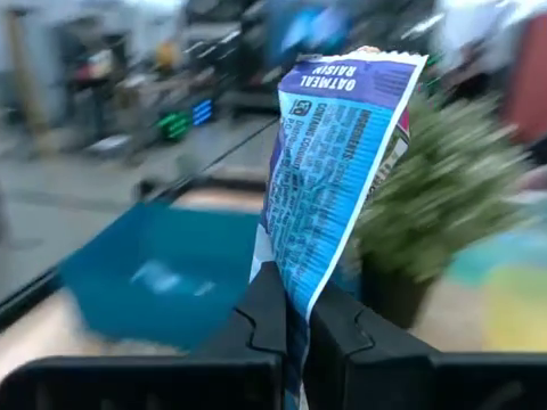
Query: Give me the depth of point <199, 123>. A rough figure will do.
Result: 4.7 m
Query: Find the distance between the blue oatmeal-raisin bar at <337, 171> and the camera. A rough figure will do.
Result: 0.1 m
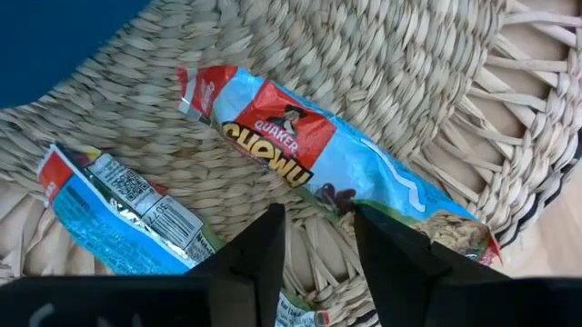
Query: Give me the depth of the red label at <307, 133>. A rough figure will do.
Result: 0.1 m
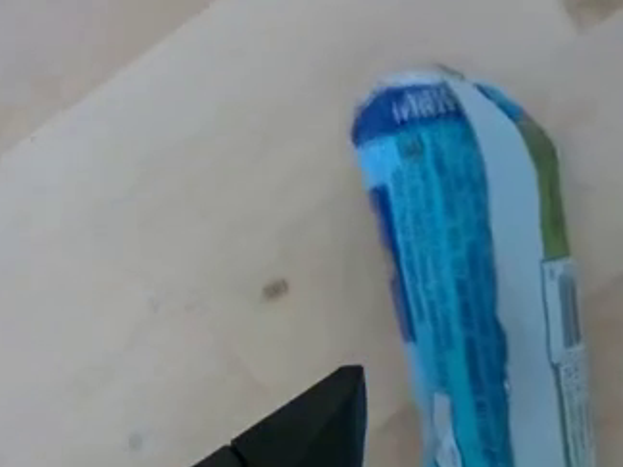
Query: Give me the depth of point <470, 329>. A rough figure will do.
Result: 0.1 m
